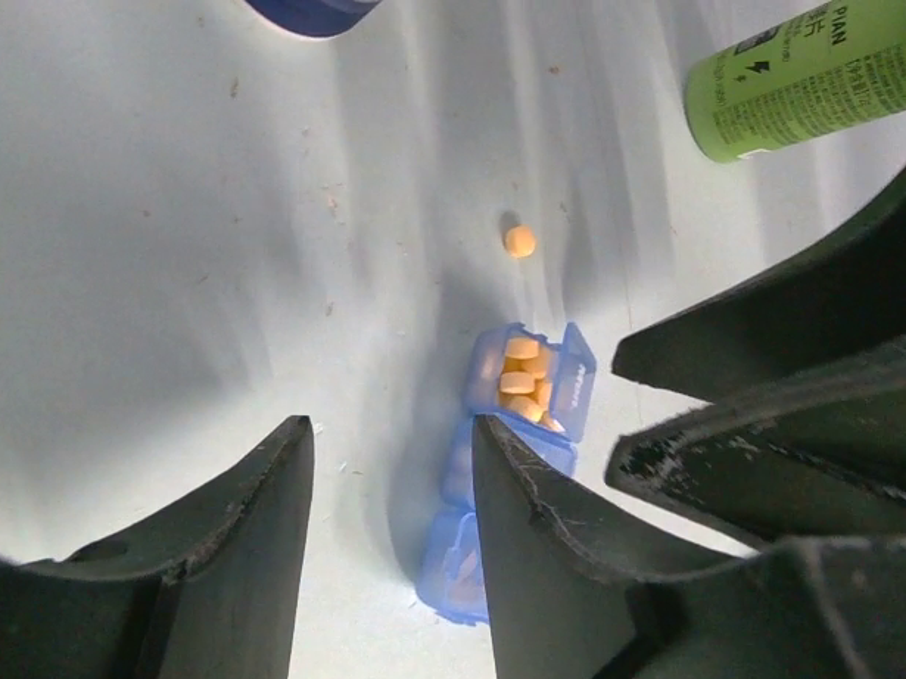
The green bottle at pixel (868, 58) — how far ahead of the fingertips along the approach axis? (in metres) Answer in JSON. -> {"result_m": 0.148}
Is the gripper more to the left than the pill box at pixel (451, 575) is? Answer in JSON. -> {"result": true}
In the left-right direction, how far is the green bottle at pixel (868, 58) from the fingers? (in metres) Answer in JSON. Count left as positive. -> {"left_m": -0.173}
